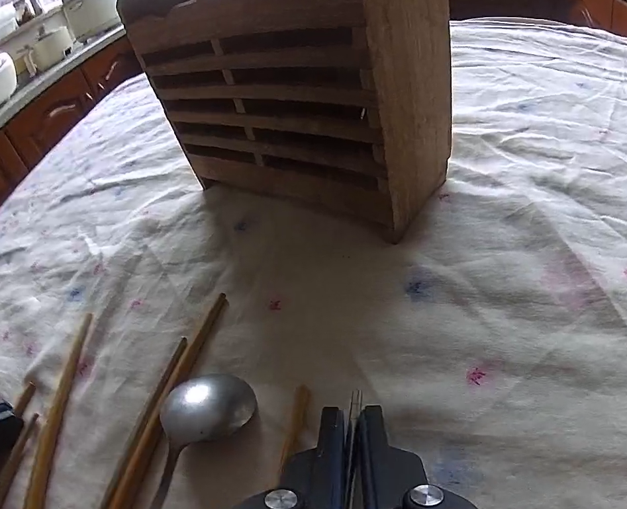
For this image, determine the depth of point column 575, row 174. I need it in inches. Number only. 7.2
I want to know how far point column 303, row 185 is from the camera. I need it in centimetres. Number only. 19.4
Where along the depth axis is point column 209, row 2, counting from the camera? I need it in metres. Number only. 0.139
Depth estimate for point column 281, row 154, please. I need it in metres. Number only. 0.186
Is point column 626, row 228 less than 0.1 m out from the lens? Nope
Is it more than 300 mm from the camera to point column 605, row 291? Nope
